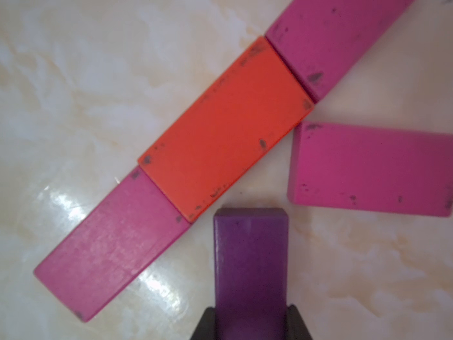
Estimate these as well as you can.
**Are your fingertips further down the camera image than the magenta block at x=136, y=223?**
yes

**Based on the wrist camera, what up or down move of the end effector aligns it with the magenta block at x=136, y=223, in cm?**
4.1 cm up

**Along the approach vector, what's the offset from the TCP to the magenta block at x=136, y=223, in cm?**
about 0.8 cm

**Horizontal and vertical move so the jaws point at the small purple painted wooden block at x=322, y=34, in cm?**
2.6 cm right and 10.0 cm up

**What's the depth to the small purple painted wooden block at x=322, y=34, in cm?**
about 7.5 cm

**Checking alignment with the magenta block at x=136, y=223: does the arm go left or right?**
left

